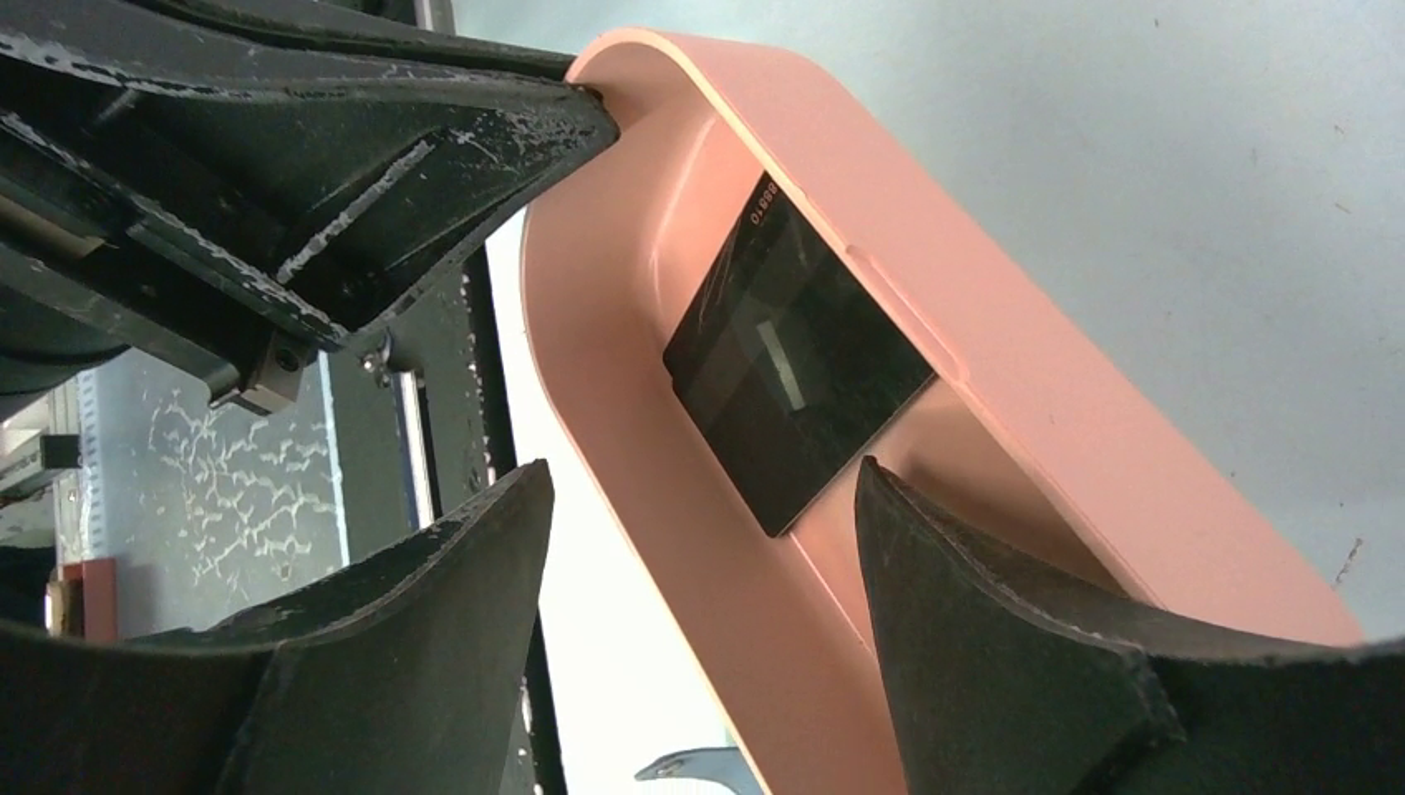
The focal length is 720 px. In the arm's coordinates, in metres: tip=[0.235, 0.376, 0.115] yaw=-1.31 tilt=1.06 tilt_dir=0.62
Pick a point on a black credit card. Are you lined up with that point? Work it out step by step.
Black credit card: at (792, 363)
Where the gripper would land, going straight down: (770, 473)
Error right in the image ≈ 0.012 m
Error up in the image ≈ 0.026 m
Image right, in the arm's axes = (cos(yaw), sin(yaw)) = (cos(-1.31), sin(-1.31)) = (0.258, -0.966)
Image up, in the arm's axes = (-sin(yaw), cos(yaw)) = (0.966, 0.258)
Move = error right × image right + error up × image up = 0.012 × (0.258, -0.966) + 0.026 × (0.966, 0.258) = (0.028, -0.005) m
Goal = tip + move = (0.235, 0.376) + (0.028, -0.005) = (0.263, 0.371) m
Length of the move = √(0.028² + (-0.005)²) = 0.028 m
Lined up (within 0.02 m)? 0.028 ≥ 0.02, so no
